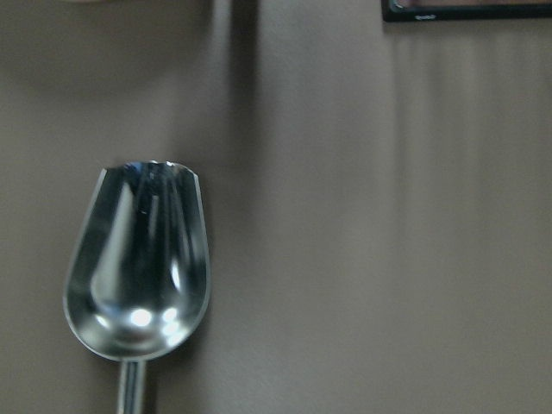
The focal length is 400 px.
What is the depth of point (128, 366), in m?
0.270
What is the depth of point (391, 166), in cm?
33.6
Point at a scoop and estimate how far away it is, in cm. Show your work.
Location: (139, 277)
Edge pixels: (115, 361), (177, 164)
Span in pixels = sqrt((177 - 115)^2 + (361 - 164)^2) = 207 px
Physical span ≈ 14.8 cm
Distance = focal length * physical span / span in pixels = 400 * 14.8 / 207 = 28.6 cm
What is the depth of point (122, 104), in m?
0.322
